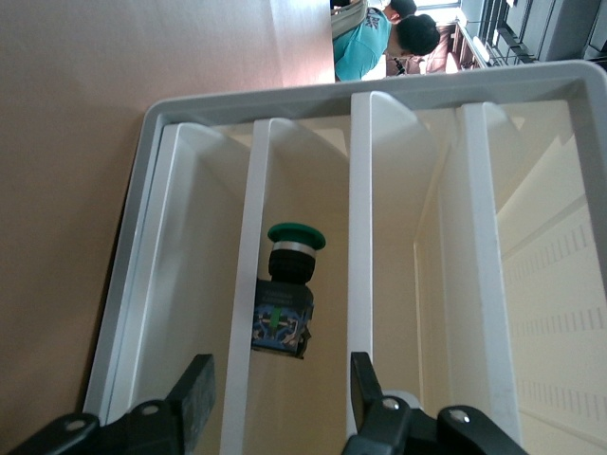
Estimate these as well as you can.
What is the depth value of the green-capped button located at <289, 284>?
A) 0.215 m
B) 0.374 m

A)

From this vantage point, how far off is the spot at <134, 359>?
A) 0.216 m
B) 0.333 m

A)

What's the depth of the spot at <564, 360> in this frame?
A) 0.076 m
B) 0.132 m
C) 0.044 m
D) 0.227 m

D)

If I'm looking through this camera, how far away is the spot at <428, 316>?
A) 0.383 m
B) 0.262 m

A)

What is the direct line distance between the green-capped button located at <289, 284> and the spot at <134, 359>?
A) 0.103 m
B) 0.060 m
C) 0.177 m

A)

